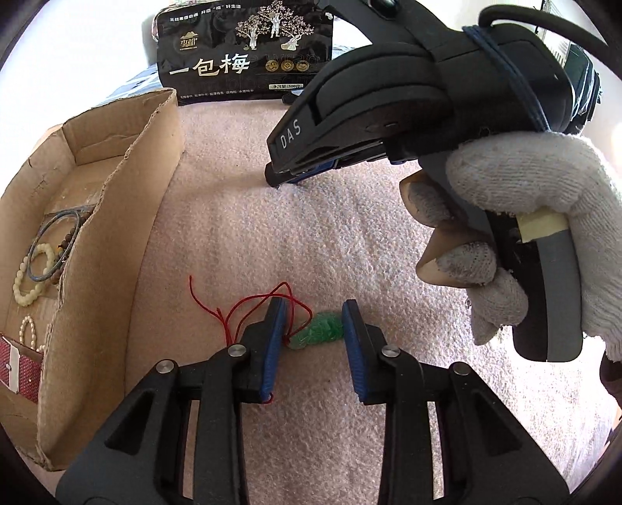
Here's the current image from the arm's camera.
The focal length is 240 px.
[INFO] pixel (428,297) range from camera: 0.132 metres
[INFO] camera distance pixel (228,138) minus pixel (346,224): 0.050 metres
[INFO] pixel (112,215) camera depth: 0.082 metres
